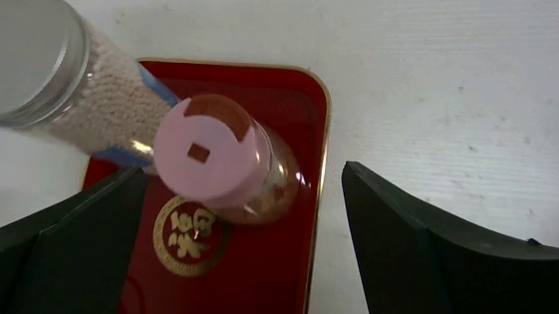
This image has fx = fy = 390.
Gripper needs to go left or right to reach the silver-lidded jar seen at (29,68)?
Answer:
Left.
How much do the fingers need to go left or right to get in line with the pink-capped bottle?
Answer:
1.1 centimeters to the left.
How far in the gripper's pointing direction does the silver-lidded jar seen at (29,68) lie beyond the fingertips?
Answer:
Around 3.4 centimeters.
From the tips of the fingers, how far forward along the approach axis is the pink-capped bottle?
Answer:
Around 1.6 centimeters.
